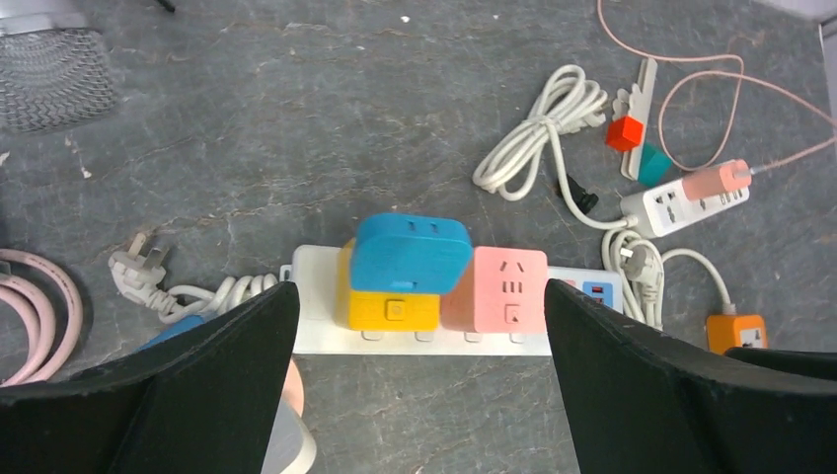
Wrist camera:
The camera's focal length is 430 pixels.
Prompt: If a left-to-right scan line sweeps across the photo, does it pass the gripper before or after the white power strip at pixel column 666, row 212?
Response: before

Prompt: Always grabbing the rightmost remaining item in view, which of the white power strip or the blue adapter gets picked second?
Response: the blue adapter

